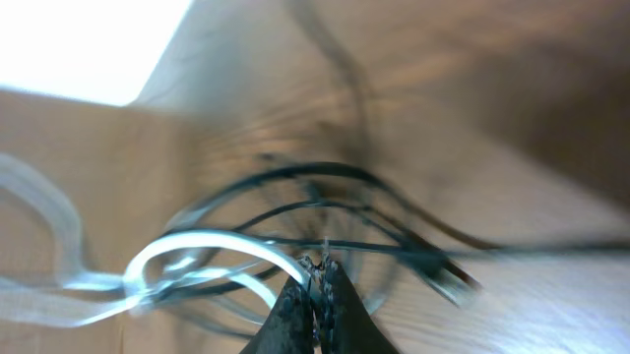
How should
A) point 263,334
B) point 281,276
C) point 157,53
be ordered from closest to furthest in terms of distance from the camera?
point 263,334 < point 281,276 < point 157,53

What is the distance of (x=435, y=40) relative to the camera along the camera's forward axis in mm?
187

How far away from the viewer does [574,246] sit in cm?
13.1

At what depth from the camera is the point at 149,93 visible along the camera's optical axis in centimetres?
80.9

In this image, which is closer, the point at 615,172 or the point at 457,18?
the point at 615,172

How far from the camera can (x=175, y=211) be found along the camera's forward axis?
1.851ft

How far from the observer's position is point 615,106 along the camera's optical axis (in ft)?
0.406

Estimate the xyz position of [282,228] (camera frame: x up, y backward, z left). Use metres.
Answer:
(-0.050, -0.301, 0.028)

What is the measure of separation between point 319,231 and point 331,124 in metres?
0.087

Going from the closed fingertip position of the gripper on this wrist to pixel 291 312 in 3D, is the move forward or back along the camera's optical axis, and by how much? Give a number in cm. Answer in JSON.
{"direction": "back", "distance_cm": 2.5}

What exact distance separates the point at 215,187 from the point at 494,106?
35.5cm

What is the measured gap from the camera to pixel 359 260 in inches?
8.77

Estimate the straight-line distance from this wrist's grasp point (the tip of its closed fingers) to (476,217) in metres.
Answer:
0.109

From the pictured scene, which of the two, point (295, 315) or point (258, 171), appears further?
point (258, 171)

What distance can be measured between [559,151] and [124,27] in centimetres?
75.1

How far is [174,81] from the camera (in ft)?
2.050

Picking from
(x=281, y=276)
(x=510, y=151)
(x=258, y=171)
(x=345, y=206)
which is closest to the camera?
(x=510, y=151)

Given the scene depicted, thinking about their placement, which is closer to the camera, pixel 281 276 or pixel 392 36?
pixel 392 36

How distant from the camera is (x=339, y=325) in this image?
6.3 cm

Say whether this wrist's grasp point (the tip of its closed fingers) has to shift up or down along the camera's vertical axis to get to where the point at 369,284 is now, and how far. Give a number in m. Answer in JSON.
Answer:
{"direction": "down", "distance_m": 0.039}

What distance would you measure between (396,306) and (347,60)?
178 mm

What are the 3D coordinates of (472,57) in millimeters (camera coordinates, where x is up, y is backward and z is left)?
(63, -170, -86)

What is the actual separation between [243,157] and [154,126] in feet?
1.560

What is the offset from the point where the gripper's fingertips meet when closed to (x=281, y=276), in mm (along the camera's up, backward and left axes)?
(-59, -200, 28)

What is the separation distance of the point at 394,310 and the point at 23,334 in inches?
38.39

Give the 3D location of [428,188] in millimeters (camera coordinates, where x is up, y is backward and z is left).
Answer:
(-8, -185, -68)

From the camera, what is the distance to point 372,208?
217 millimetres
